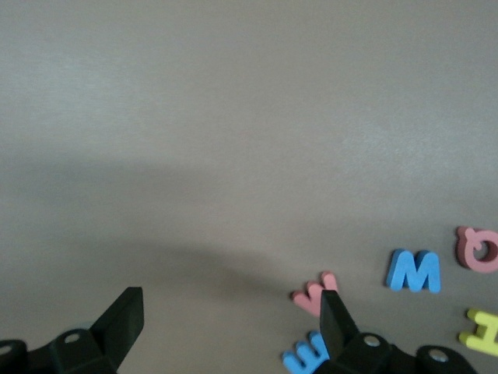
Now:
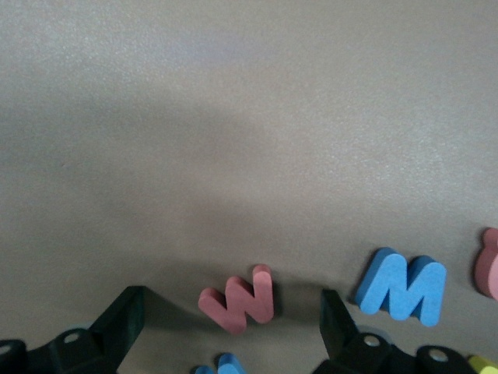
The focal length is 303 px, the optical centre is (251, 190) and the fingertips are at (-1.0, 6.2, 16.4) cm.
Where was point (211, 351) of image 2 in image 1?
[303, 331]
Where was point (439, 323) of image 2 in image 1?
[442, 289]
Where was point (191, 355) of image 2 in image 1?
[291, 335]
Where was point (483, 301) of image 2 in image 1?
[467, 272]
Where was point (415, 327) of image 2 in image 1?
[427, 295]
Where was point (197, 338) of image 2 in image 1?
[294, 323]
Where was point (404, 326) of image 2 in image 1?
[419, 295]
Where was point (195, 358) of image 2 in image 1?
[294, 336]
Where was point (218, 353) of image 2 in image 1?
[308, 331]
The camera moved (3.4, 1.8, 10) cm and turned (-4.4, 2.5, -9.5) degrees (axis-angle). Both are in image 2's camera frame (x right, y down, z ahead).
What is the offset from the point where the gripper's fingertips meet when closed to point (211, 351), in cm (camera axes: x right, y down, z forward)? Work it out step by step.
In image 1: (303, 331)
Lens distortion: small
Without the rotation = (303, 331) rotated by (4.4, -2.5, 9.5) degrees = (267, 308)
Parallax in x = 267 - 211 = 56 px
Pixels from centre = 267 - 251 = 16 px
Depth = (focal length * move right - pixels from centre * move ahead) / parallax = (303 * 3.4 - 16 * 10) / 56 = (1030.2 - 160) / 56 = 870.2 / 56 = 15.5 cm
Right of the camera = (x - centre x) * depth / focal length = (211 - 251) * 15.5 / 303 = -2.0 cm
Down from the camera = (y - centre y) * depth / focal length = (351 - 190) * 15.5 / 303 = 8.2 cm
From the fingertips = (right, down, depth) - fingertips = (-2.0, 8.2, 15.5) - (-1.0, 6.2, 16.4) = (-1.0, 2.0, -0.9) cm
Between the fingers? no
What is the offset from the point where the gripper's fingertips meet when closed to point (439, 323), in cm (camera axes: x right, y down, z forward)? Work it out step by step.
In image 1: (442, 289)
Lens distortion: small, but the parallax is too slight for a reliable depth
Estimated depth ≈ 14.8 cm
Right of the camera ≈ 9.3 cm
Down from the camera ≈ 6.6 cm
From the fingertips = (right, down, depth) - fingertips = (9.3, 6.6, 14.8) - (-1.0, 6.2, 16.4) = (10.3, 0.4, -1.6) cm
Between the fingers? no
